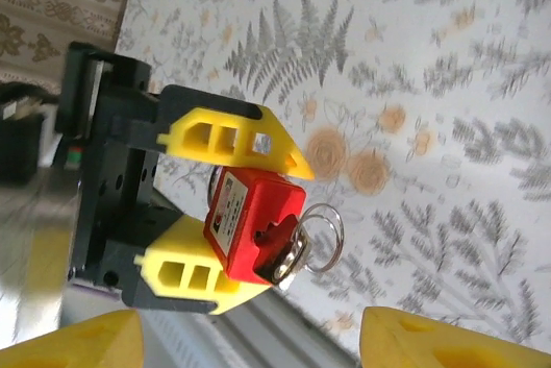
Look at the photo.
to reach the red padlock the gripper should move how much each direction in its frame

2 millimeters right, 4 millimeters up, 53 millimeters forward.

